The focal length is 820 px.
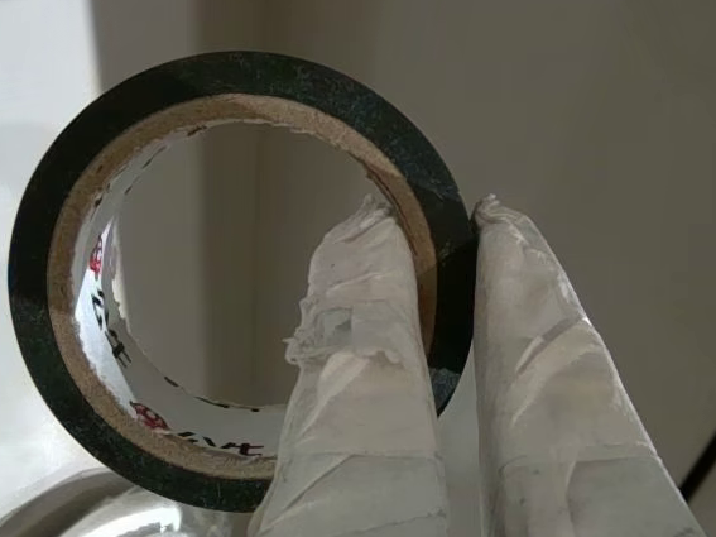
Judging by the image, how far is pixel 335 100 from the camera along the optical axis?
12.0cm

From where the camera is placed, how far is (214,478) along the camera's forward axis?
13.0cm

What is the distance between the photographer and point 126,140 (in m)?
0.12

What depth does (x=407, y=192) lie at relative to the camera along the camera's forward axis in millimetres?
119

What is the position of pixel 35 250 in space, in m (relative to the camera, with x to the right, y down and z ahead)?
(-0.048, -0.003, 0.123)

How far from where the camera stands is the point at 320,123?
0.398 feet

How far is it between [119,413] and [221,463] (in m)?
0.02

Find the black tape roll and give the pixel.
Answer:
(238, 281)

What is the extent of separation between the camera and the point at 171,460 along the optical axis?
13.0cm

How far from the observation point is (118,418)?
0.419 ft

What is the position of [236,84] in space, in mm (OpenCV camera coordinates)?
(-18, -27, 121)

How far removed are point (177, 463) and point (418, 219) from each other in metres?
0.06

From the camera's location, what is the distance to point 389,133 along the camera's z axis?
11.9cm
